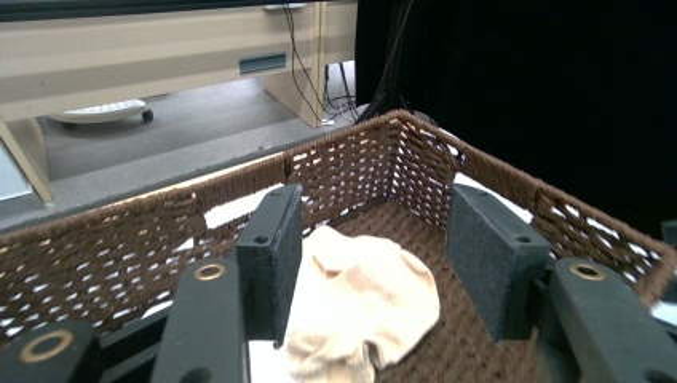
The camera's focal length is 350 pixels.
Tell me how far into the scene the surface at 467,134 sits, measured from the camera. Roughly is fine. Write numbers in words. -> One thousand four hundred eighty-eight millimetres.
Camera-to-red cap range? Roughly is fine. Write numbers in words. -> Red cap not visible.
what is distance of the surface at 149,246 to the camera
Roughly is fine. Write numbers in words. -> Two hundred sixty-nine millimetres.
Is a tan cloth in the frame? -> Yes.
